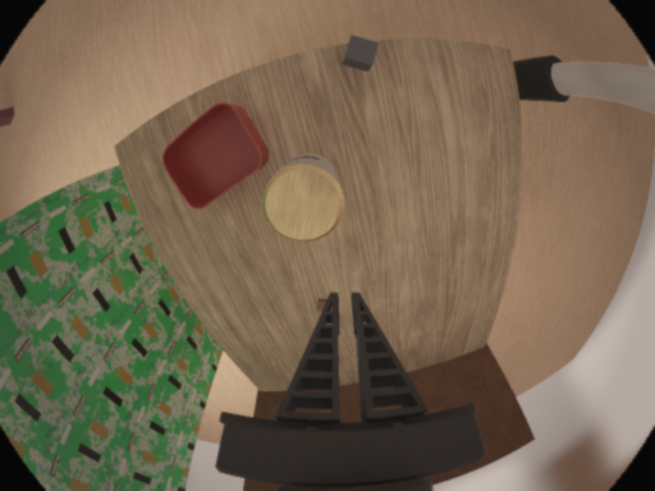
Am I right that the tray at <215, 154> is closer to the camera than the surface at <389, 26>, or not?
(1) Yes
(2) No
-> (1)
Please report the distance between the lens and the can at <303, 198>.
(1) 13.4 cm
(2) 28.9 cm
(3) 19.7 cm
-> (3)
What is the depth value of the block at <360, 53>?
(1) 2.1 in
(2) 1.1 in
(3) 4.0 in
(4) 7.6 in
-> (4)
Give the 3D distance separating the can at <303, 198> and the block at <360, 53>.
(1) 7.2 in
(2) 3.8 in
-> (1)
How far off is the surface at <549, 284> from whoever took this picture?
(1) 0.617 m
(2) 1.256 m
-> (2)
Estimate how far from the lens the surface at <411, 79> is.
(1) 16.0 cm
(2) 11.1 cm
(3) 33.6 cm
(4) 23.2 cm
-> (4)
